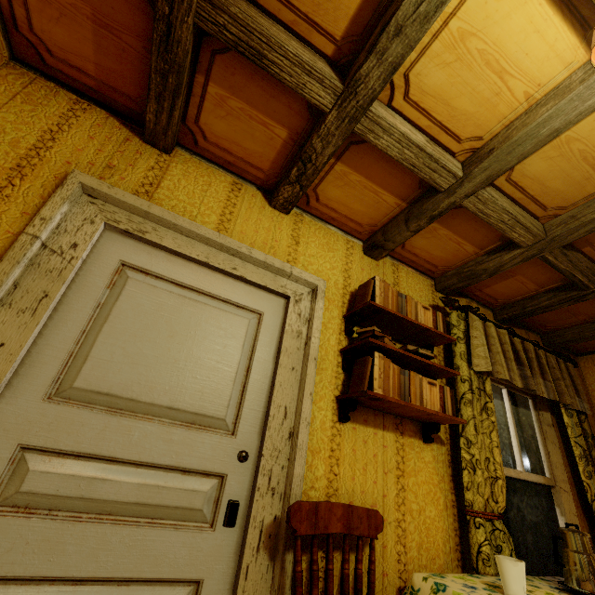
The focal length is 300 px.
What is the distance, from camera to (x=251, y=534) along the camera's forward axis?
4.30 ft

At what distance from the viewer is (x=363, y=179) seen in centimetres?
197

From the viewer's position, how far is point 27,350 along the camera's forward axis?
4.01ft

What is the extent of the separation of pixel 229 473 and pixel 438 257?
2.20 metres

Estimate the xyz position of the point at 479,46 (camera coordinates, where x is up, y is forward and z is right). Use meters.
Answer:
(1.10, 1.30, 0.80)

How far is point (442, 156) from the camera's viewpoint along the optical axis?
1667 millimetres

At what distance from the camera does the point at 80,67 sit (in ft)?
5.30

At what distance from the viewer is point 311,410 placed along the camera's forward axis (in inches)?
66.0

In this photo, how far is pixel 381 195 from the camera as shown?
205 centimetres

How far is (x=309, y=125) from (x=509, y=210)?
4.46 feet

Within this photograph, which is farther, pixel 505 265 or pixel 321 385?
pixel 505 265

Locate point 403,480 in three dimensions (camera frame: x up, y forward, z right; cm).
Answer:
(-110, 179, 63)

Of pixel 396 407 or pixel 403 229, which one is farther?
pixel 403 229

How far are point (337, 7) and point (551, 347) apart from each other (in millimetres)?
3814

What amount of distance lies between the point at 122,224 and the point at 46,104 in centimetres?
80

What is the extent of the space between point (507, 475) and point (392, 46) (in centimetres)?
289

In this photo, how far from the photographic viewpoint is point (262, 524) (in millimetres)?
1346

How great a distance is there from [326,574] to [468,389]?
4.92 feet

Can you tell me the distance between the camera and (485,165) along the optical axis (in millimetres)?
1629

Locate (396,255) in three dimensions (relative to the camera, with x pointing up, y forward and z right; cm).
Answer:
(36, 256, 85)

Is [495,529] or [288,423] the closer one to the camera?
[288,423]

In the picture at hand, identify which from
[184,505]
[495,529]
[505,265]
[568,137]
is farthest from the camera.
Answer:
[505,265]

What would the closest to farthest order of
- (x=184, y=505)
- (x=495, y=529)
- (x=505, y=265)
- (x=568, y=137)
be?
1. (x=184, y=505)
2. (x=568, y=137)
3. (x=495, y=529)
4. (x=505, y=265)
